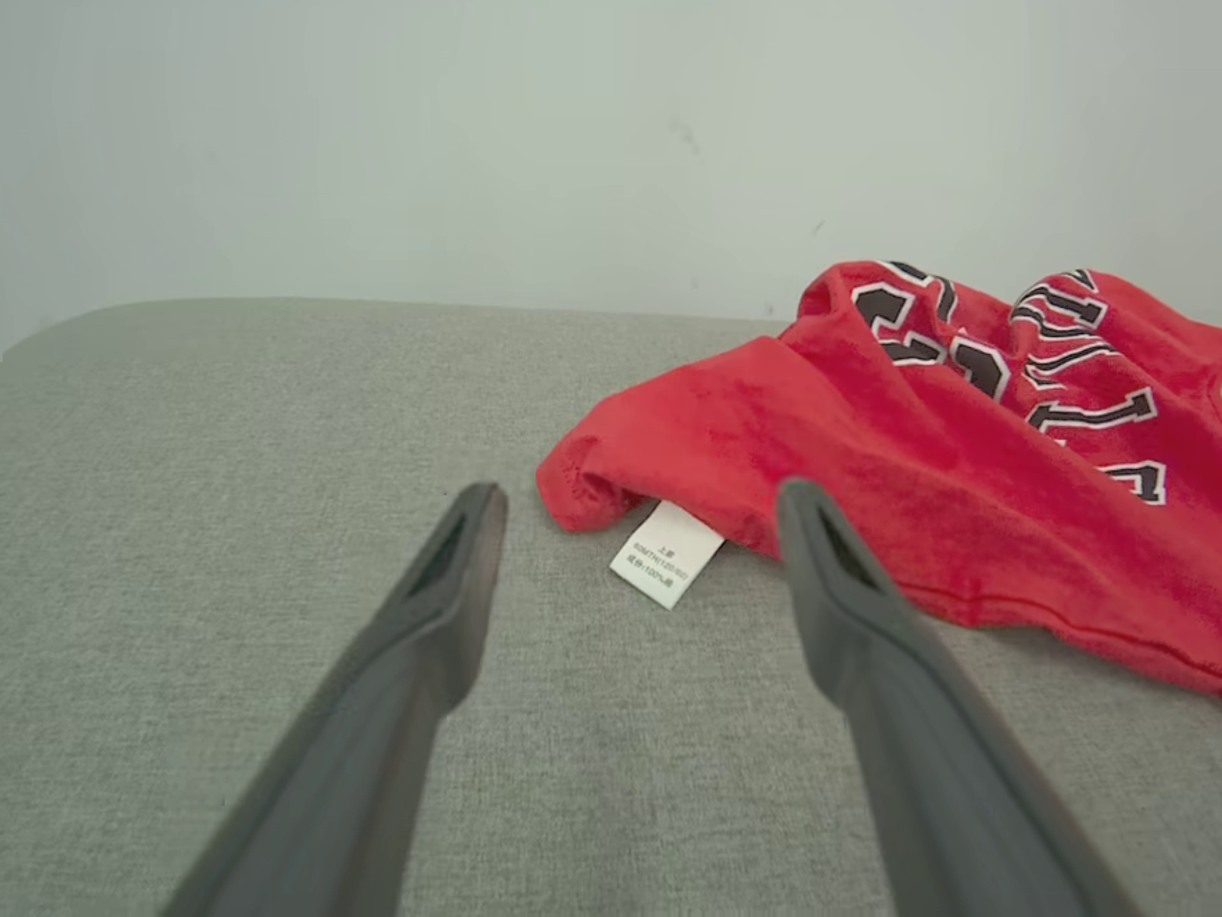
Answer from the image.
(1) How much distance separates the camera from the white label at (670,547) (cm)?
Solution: Around 22.8 cm.
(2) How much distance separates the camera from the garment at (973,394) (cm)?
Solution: Around 25.6 cm.
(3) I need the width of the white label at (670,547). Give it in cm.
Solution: Around 2.4 cm.
